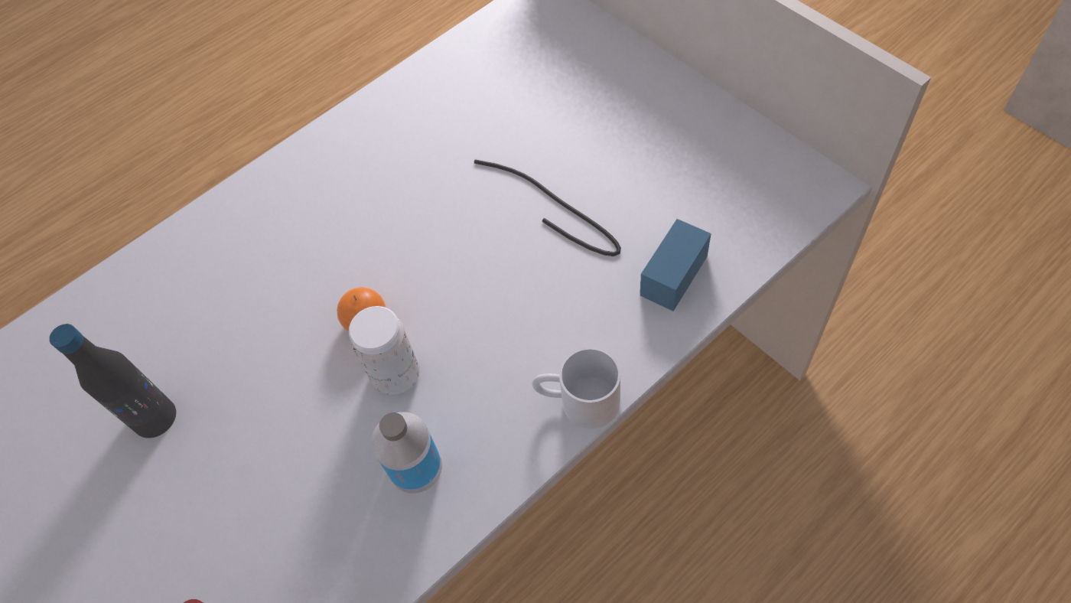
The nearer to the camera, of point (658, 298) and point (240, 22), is point (658, 298).
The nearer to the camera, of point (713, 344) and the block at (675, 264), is the block at (675, 264).
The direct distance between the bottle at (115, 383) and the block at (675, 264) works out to 72.1 cm.
